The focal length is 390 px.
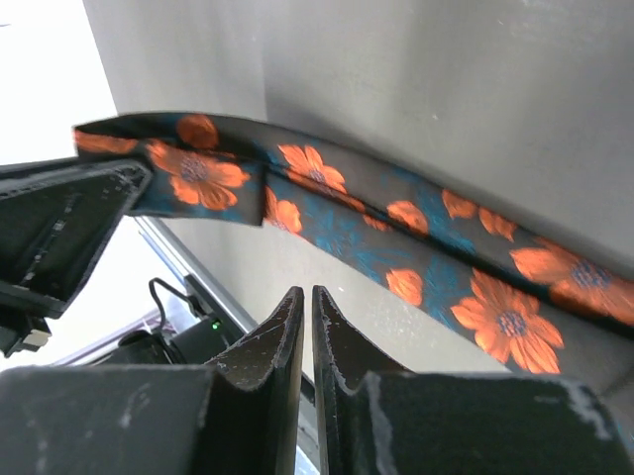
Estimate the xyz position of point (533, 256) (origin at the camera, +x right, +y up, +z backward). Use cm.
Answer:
(7.4, -0.5, -13.1)

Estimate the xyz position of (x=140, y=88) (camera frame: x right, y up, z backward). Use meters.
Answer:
(-0.175, 0.151, -0.381)

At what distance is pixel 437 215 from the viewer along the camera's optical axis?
0.155 m

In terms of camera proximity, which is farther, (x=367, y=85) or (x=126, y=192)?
(x=126, y=192)

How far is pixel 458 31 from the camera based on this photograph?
0.125m

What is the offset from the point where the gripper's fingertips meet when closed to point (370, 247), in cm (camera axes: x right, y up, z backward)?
(2.9, 1.7, -3.4)

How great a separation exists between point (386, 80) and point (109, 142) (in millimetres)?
140

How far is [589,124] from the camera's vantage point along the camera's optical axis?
108 millimetres

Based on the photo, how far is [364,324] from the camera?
0.803ft

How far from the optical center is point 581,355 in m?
0.127

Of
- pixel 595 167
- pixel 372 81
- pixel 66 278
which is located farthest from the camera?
pixel 66 278

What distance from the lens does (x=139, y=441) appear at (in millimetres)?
30

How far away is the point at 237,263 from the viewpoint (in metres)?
0.376

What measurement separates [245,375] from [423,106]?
12.1 centimetres

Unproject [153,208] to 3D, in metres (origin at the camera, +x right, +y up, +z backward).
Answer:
(-0.091, 0.018, -0.214)

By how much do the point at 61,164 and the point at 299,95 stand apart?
12.4 cm

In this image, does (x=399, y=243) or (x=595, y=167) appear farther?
(x=399, y=243)

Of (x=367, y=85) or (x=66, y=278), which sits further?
(x=66, y=278)

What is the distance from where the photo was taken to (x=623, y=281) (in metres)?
0.116

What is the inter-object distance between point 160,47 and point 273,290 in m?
0.216

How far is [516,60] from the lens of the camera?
0.380 feet

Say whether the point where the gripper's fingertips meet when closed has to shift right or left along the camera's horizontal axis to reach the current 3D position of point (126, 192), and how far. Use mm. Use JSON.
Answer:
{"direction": "left", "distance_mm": 95}

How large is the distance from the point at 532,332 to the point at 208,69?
24.5 centimetres

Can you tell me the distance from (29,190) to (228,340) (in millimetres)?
322

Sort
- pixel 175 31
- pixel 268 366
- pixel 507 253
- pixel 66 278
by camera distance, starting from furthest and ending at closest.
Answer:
pixel 175 31 → pixel 66 278 → pixel 507 253 → pixel 268 366

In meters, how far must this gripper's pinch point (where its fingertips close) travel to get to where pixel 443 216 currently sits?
0.062

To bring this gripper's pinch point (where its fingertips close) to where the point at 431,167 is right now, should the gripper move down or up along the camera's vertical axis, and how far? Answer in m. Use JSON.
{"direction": "up", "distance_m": 0.050}
